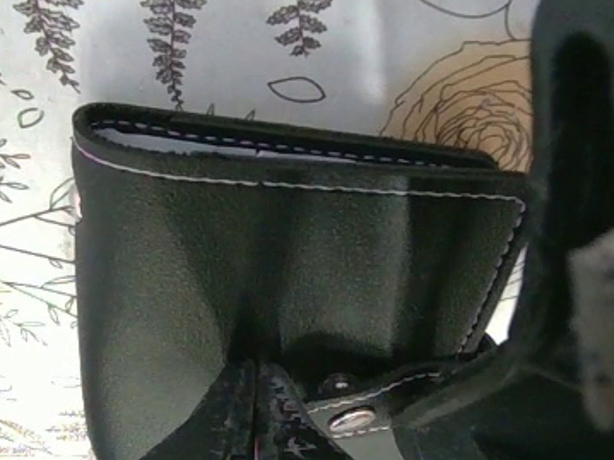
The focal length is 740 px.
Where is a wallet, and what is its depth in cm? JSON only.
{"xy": [298, 248], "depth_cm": 12.5}
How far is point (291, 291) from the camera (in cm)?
13.2
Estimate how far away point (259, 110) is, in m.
0.125
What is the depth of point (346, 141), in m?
0.125
